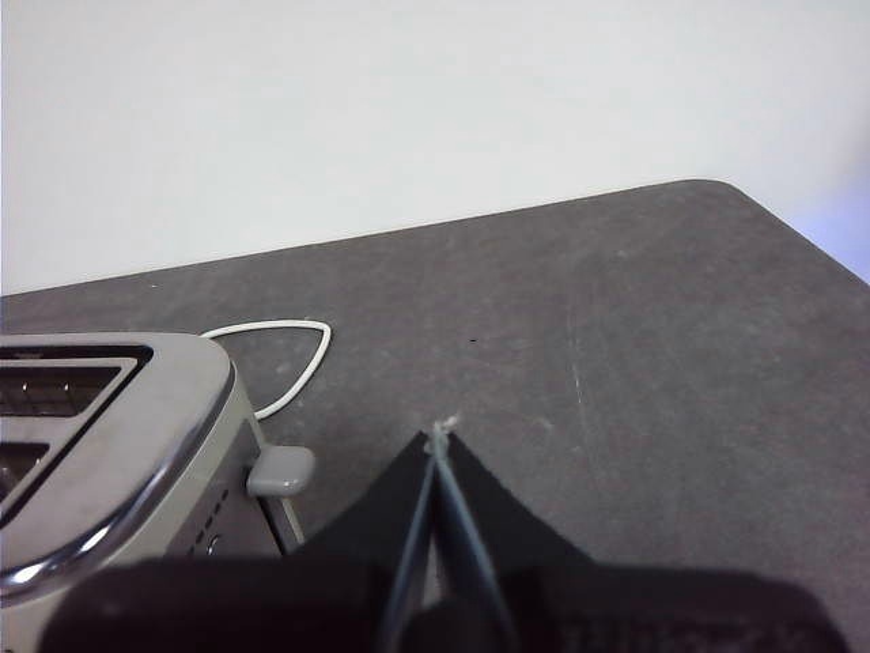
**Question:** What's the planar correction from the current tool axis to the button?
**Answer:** 7.9 centimetres to the left, then 10.0 centimetres down

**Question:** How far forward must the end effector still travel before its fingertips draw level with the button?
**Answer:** 13.5 centimetres

